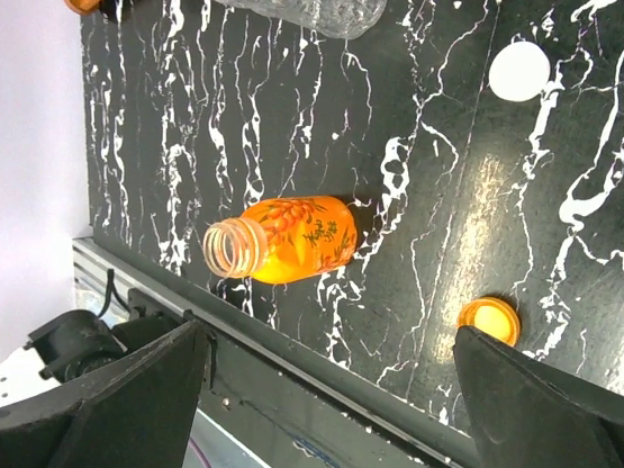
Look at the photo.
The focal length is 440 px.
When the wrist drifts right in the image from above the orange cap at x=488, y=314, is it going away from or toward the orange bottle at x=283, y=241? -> Away from.
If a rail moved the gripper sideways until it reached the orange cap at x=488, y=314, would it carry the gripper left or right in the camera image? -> Right.
